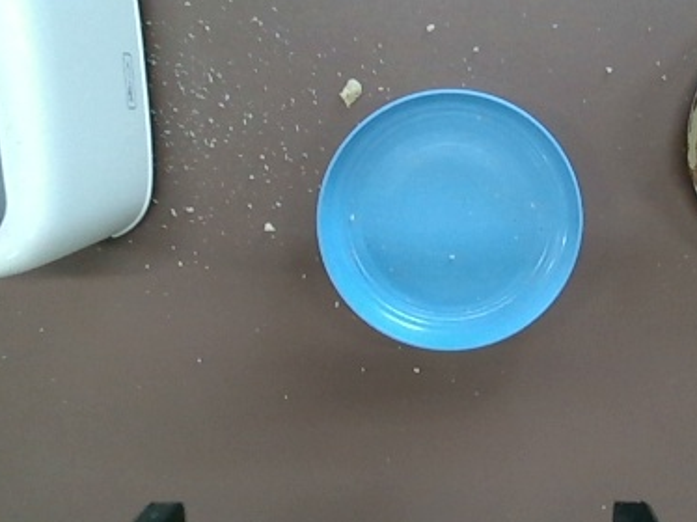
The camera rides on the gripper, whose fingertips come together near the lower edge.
**whats the distance to the blue plate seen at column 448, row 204 from the gripper fingers**
40.1cm

